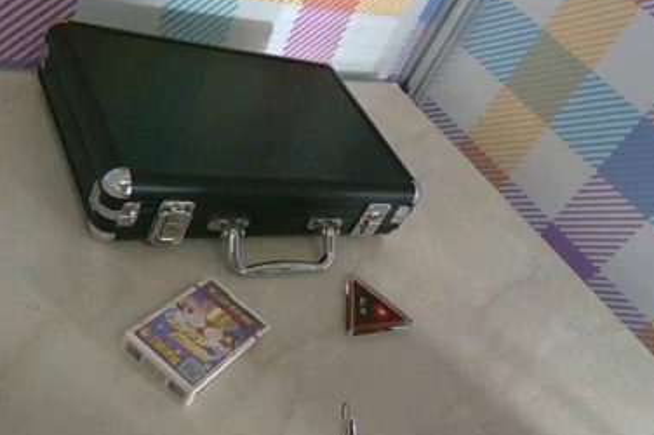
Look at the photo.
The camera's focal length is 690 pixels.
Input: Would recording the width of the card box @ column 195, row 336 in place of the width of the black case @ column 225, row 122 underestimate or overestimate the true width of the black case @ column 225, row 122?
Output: underestimate
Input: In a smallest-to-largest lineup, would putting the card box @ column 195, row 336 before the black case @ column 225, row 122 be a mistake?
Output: no
